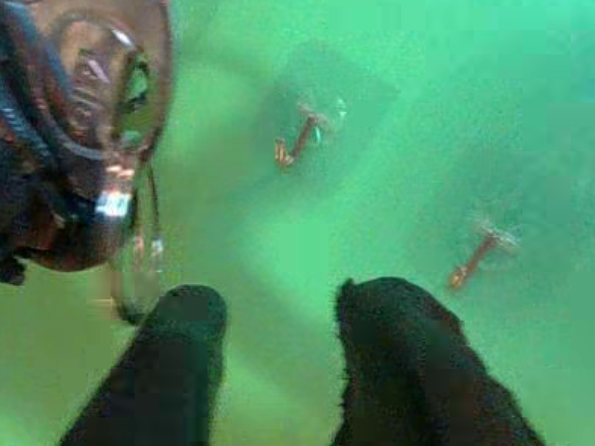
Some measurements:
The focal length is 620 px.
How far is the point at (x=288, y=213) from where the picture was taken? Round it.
Somewhere near 26 centimetres.

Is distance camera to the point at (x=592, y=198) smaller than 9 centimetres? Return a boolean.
false

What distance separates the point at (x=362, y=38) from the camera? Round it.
Roughly 24 centimetres.

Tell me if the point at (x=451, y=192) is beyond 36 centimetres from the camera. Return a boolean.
false

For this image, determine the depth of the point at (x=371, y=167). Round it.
Close to 24 centimetres.

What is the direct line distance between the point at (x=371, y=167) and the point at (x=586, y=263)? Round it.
Roughly 8 centimetres in a straight line.

